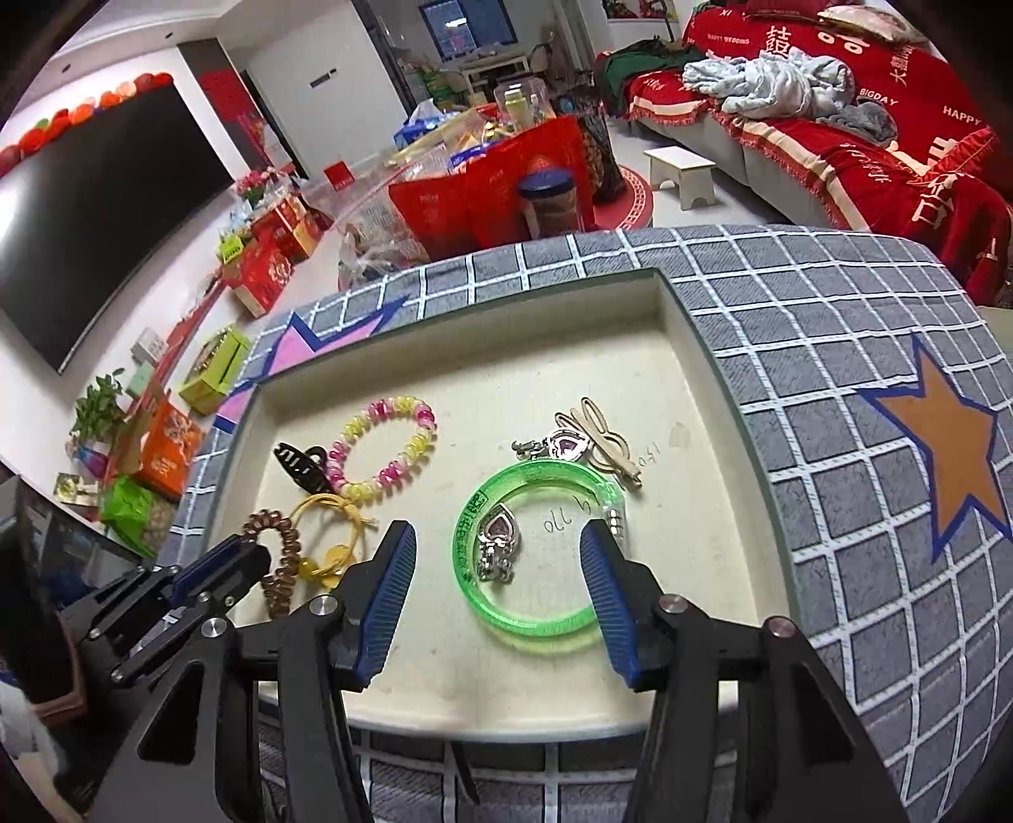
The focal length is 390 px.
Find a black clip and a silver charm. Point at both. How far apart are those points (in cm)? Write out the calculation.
Black clip: pixel (301, 467), depth: about 20.4 cm
Silver charm: pixel (497, 535), depth: about 16.3 cm
Difference across the image: about 11.6 cm
Depth difference = 20.4 - 16.3 = 4.1 cm
Straight-line distance = sqrt(difference across the image^2 + depth difference^2) = sqrt(11.6^2 + 4.1^2) = 12.3 cm
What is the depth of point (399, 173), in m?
0.510
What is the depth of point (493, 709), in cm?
12.9
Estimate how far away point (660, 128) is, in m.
1.437
